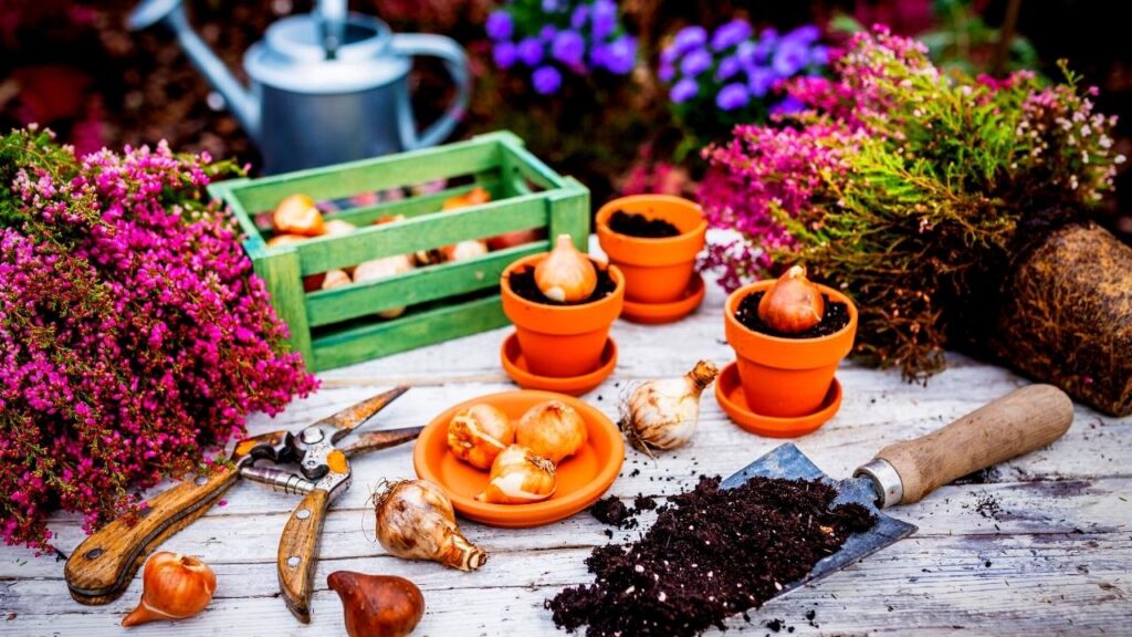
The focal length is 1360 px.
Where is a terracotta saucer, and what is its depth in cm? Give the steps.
Pixel: (569, 471)
Endpoints: (413, 467), (624, 458)
Size in pixels = √((624 − 413)² + (467 − 458)²) = 211 px
Physical size ≈ 11.1 cm
Depth = focal length × physical size / size in pixels = 1360 × 11.1 / 211 = 71.5 cm
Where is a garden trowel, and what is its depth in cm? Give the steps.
Pixel: (923, 466)
Endpoints: (725, 487), (1072, 405)
Size in pixels = √((1072 − 725)² + (487 − 405)²) = 357 px
Physical size ≈ 18.7 cm
Depth = focal length × physical size / size in pixels = 1360 × 18.7 / 357 = 71.2 cm
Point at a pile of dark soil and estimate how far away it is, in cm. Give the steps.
Pixel: (709, 559)
Endpoints: (555, 620), (858, 504)
Size in pixels = √((858 − 555)² + (620 − 504)²) = 324 px
Physical size ≈ 15.6 cm
Depth = focal length × physical size / size in pixels = 1360 × 15.6 / 324 = 65.5 cm
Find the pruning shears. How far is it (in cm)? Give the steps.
Pixel: (206, 489)
Endpoints: (66, 584), (420, 427)
Size in pixels = √((420 − 66)² + (584 − 427)²) = 387 px
Physical size ≈ 19.7 cm
Depth = focal length × physical size / size in pixels = 1360 × 19.7 / 387 = 69.2 cm
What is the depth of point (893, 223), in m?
0.805
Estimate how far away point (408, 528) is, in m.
0.659
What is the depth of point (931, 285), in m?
0.817
